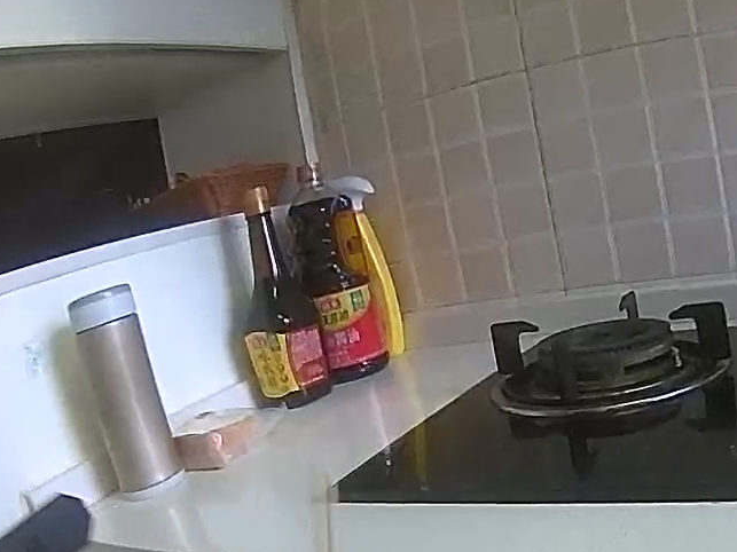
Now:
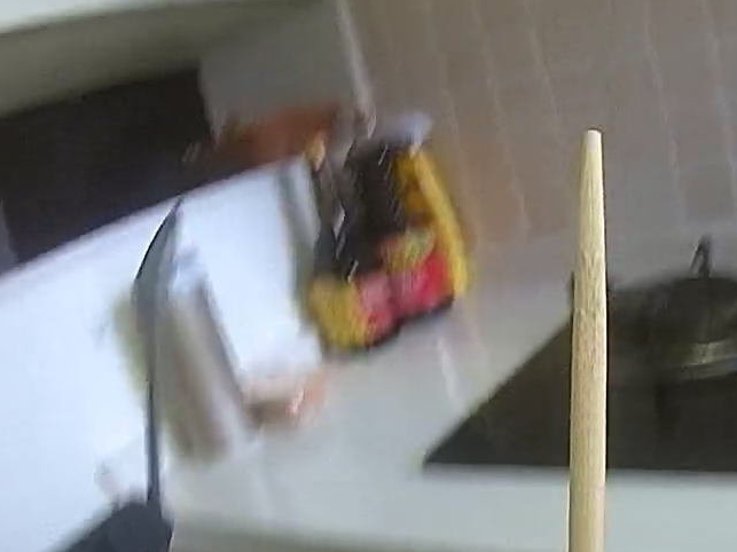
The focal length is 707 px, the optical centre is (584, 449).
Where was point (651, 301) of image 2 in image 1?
[570, 338]
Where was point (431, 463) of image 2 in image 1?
[346, 490]
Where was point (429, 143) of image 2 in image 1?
[370, 204]
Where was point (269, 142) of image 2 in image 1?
[216, 195]
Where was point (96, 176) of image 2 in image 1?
[52, 219]
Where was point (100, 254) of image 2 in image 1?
[43, 283]
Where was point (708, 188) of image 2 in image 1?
[643, 246]
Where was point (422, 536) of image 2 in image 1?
out of view
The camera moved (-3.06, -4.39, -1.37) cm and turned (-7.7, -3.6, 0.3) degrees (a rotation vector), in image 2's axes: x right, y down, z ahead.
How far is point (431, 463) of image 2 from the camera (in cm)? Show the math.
Same point in image 1: (346, 490)
Lens distortion: too large to triangulate
Estimated depth ≈ 52.7 cm
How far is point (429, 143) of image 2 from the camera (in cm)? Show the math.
Same point in image 1: (370, 204)
Lens distortion: too large to triangulate
Estimated depth ≈ 93.7 cm
